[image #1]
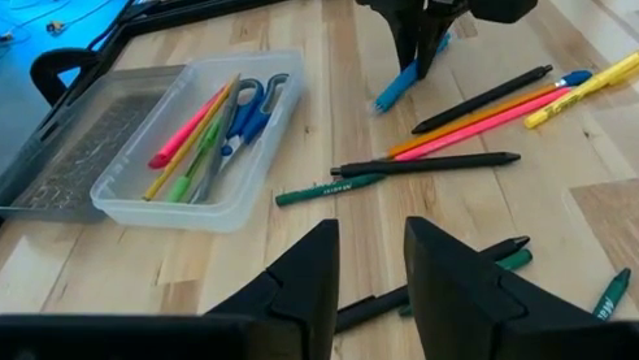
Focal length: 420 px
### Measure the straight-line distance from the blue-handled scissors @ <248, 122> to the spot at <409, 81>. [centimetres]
Roughly 16.0 centimeters

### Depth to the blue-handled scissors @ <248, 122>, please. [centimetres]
Roughly 40.7 centimeters

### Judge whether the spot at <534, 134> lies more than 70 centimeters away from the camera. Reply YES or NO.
NO

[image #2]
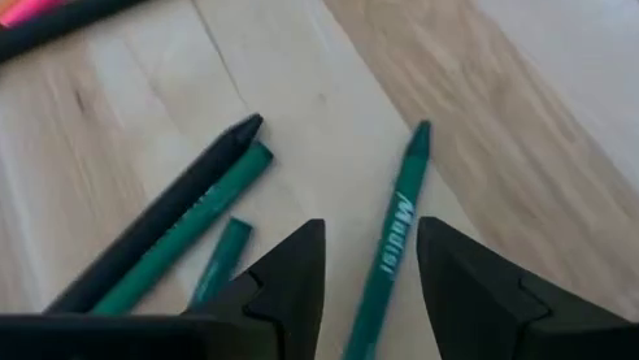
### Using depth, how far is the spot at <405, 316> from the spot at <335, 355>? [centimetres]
Roughly 2.3 centimeters

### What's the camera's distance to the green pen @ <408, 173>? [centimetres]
Roughly 12.7 centimeters

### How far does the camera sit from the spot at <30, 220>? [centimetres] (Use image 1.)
Roughly 39.8 centimeters

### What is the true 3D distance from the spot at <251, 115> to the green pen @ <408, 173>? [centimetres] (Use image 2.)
Roughly 5.8 centimeters

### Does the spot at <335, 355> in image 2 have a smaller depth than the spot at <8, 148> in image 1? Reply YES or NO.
YES

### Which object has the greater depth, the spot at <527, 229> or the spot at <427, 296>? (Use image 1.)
The spot at <527, 229>

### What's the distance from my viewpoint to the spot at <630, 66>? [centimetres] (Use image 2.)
Roughly 13.1 centimeters

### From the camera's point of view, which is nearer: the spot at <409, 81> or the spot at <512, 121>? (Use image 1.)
The spot at <512, 121>

